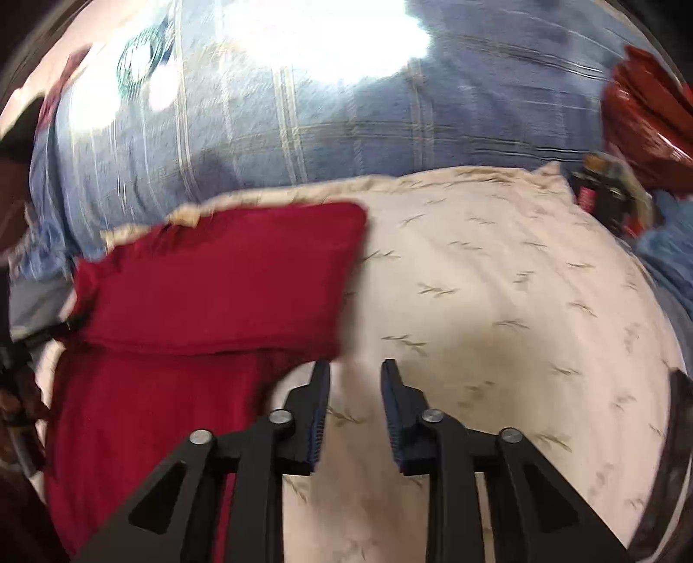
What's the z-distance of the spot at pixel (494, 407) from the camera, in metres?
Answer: Roughly 0.125 metres from the viewpoint.
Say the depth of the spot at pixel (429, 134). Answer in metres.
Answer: About 0.243 metres.
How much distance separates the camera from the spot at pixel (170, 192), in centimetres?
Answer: 29.8 centimetres from the camera.
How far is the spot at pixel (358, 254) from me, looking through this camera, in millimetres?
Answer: Roughly 214 millimetres.
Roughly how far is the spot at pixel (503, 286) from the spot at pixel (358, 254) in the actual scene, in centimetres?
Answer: Approximately 11.8 centimetres.
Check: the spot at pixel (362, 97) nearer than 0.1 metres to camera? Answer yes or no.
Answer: no
